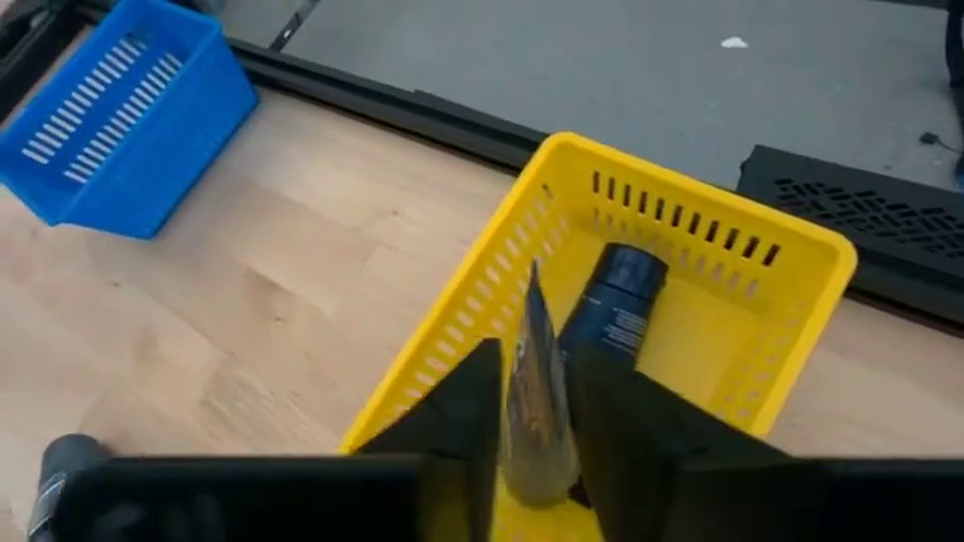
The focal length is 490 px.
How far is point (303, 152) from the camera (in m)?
0.32
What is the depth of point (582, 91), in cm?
113.6
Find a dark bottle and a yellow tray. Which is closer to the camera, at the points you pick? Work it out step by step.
Dark bottle: at (616, 303), depth ≈ 19.7 cm
Yellow tray: at (708, 197), depth ≈ 16.4 cm
Compare the depths: 16.4 < 19.7
Closer to the camera: yellow tray
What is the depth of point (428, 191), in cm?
27.5
